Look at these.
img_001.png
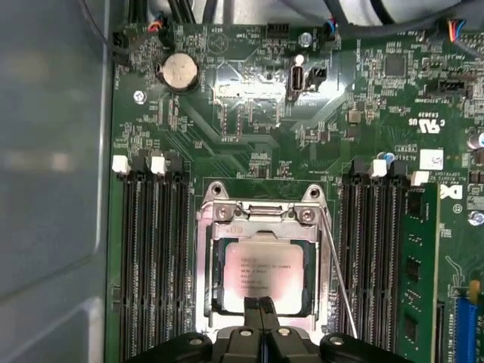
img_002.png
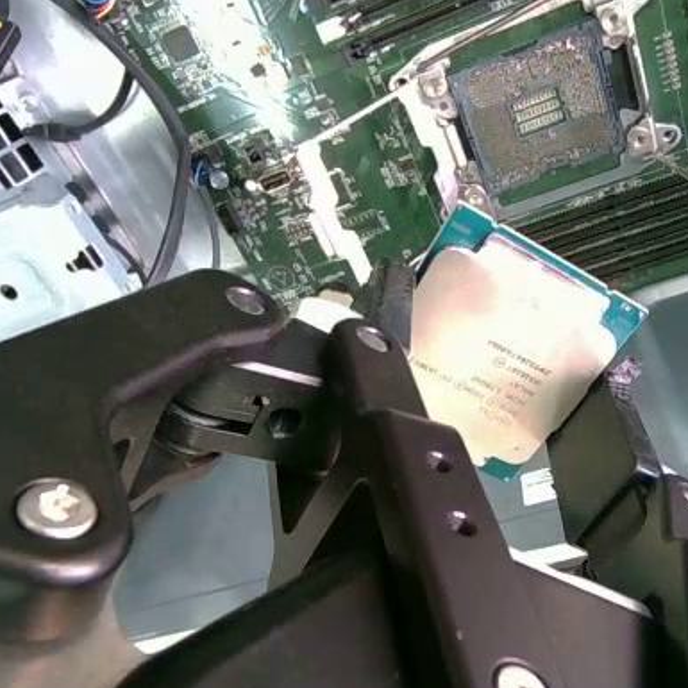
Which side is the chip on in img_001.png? right
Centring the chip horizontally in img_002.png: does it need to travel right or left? left
